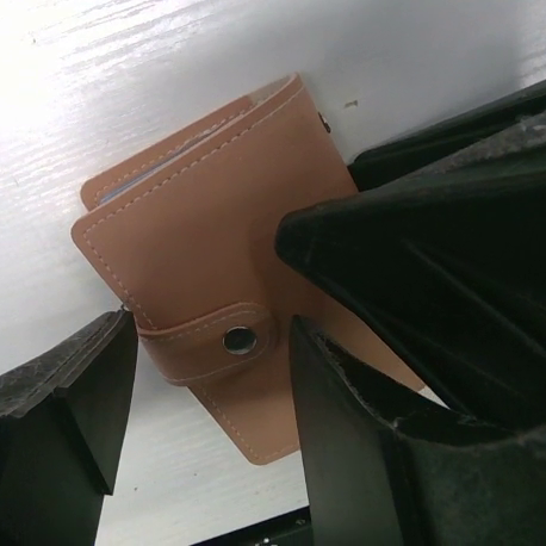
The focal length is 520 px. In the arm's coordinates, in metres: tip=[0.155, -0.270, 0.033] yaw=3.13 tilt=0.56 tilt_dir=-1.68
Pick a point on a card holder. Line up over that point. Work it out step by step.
Card holder: at (188, 205)
Where the gripper would land: (210, 323)
Error right in the picture ≈ -0.005 m
Error up in the picture ≈ 0.035 m
Picture right, in the arm's axes = (cos(yaw), sin(yaw)) = (cos(3.13), sin(3.13)) = (-1.000, 0.012)
Picture up, in the arm's axes = (-sin(yaw), cos(yaw)) = (-0.012, -1.000)
Move = error right × picture right + error up × picture up = -0.005 × (-1.000, 0.012) + 0.035 × (-0.012, -1.000) = (0.005, -0.035) m
Target = tip + move = (0.155, -0.270) + (0.005, -0.035) = (0.160, -0.305) m
Length of the move = √(0.005² + (-0.035)²) = 0.035 m
Lined up before the move (within 0.02 m)? 0.035 ≥ 0.02, so no
